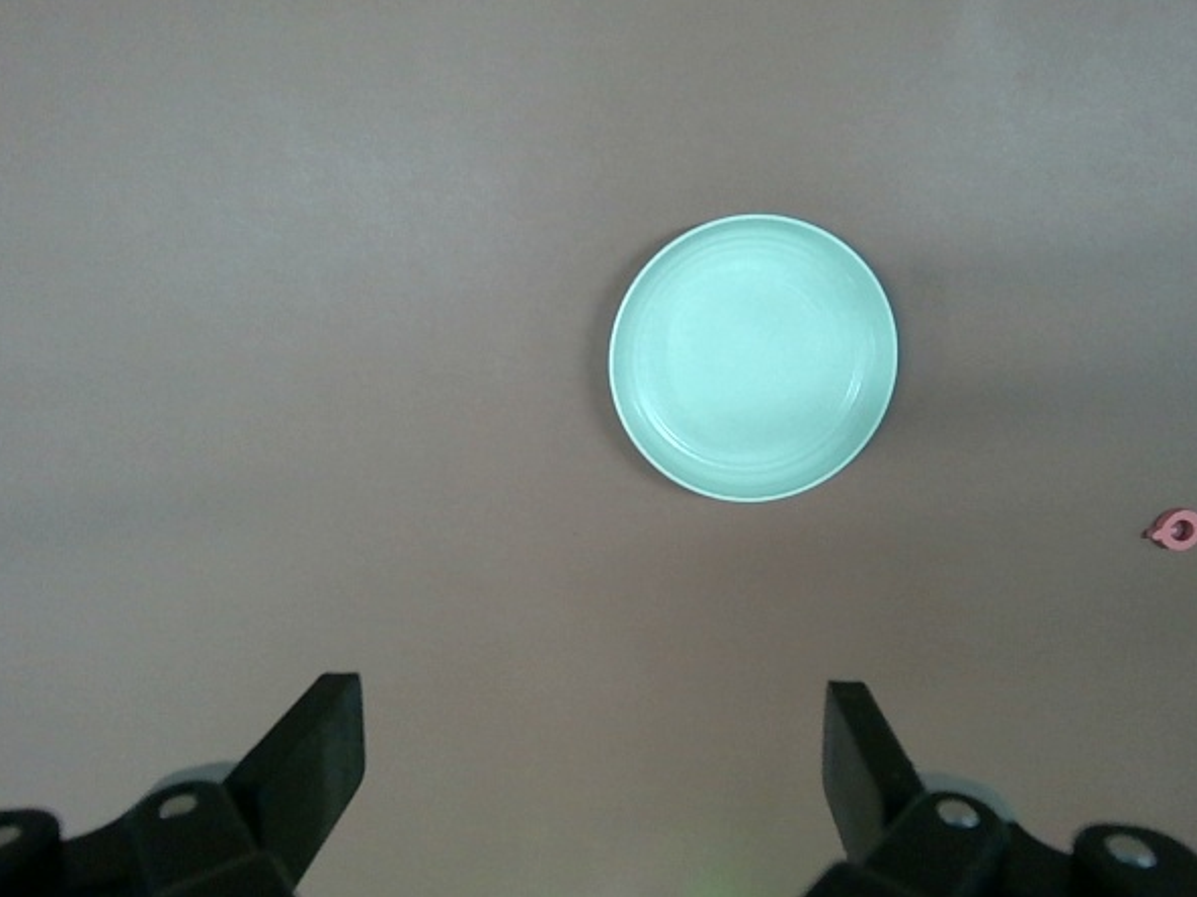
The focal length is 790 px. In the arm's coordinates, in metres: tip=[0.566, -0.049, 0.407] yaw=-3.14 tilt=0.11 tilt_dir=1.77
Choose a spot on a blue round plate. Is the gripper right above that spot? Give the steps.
Blue round plate: at (752, 339)
Spot straight below the gripper: (616, 403)
Gap right in the image ≈ 0.097 m
Gap up in the image ≈ 0.041 m
Image right, in the arm's axes = (cos(yaw), sin(yaw)) = (cos(-3.14), sin(-3.14)) = (-1.000, -0.002)
Image up, in the arm's axes = (-sin(yaw), cos(yaw)) = (0.002, -1.000)
Move = gap right × image right + gap up × image up = 0.097 × (-1.000, -0.002) + 0.041 × (0.002, -1.000) = (-0.097, -0.041) m
New position = tip + move = (0.566, -0.049) + (-0.097, -0.041) = (0.469, -0.090) m
Length of the move = √((-0.097)² + (-0.041)²) = 0.105 m
Lined up (within 0.02 m)? 0.105 ≥ 0.02, so no
